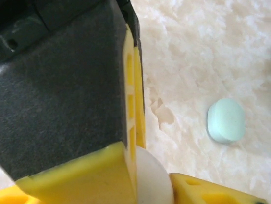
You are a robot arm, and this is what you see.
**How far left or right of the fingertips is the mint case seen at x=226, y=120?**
0.144 metres right

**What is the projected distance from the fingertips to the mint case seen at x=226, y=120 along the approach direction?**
0.147 metres

